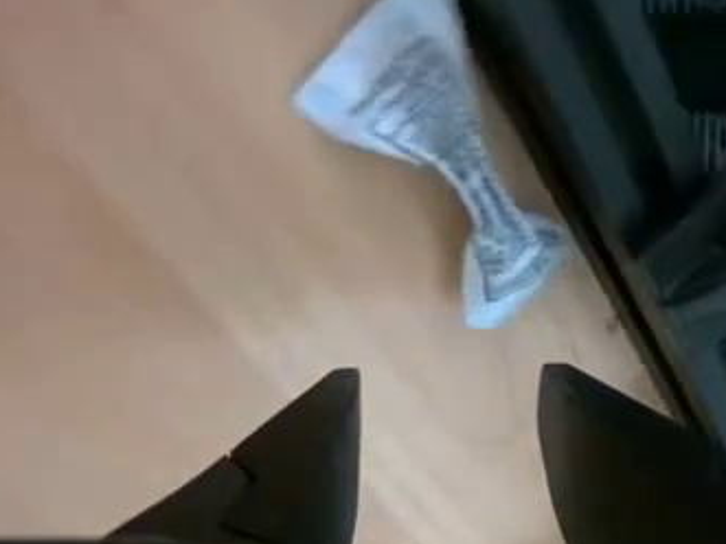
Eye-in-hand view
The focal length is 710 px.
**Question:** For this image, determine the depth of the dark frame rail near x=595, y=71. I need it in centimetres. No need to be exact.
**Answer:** The dark frame rail near x=595, y=71 sits 11 cm from the camera.

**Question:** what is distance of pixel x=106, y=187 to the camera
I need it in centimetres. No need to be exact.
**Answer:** The range from the camera to pixel x=106, y=187 is 11 cm.

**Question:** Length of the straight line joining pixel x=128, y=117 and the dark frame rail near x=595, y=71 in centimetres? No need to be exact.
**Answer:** The dark frame rail near x=595, y=71 lies at a distance from pixel x=128, y=117 of about 7 cm.

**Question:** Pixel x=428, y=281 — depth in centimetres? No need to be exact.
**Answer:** From where the picture was taken, pixel x=428, y=281 is about 13 cm away.

